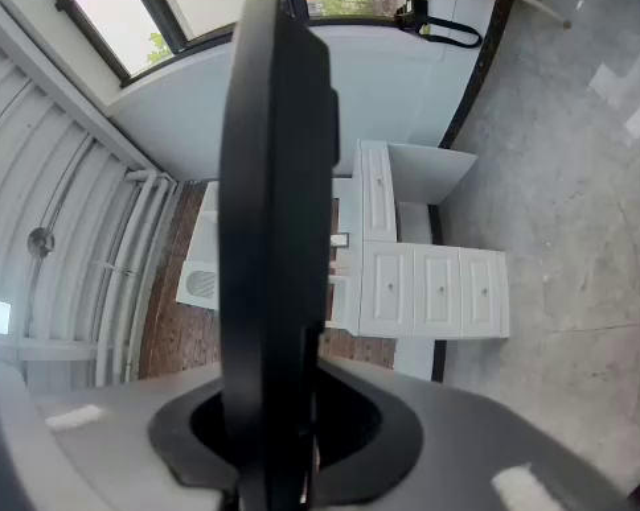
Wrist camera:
How distant is the surface at (392,355) from the surface at (142,127)?

Straight-line distance, the surface at (142,127) to the surface at (392,355): 262.9 centimetres.

How distant is the surface at (448,359) from the surface at (143,308)?

Straight-line distance, the surface at (143,308) to the surface at (448,359): 246.0 centimetres.

How distant is the surface at (401,157) from the surface at (120,321)?

Straight-line distance, the surface at (120,321) to the surface at (401,157): 234.2 centimetres.

Which one is deeper in the image, the surface at (401,157) or the surface at (143,308)?

Checking the surface at (143,308) against the surface at (401,157), the farther from the camera turns out to be the surface at (143,308).

Looking at this photo, what's the depth of the surface at (448,359)?

Seen from the camera, the surface at (448,359) lies at a depth of 114.6 centimetres.

Which has the larger depth value, the surface at (392,355) or the surface at (155,262)?

Ranking the surface at (392,355) and the surface at (155,262) by depth, the farther comes out as the surface at (155,262).

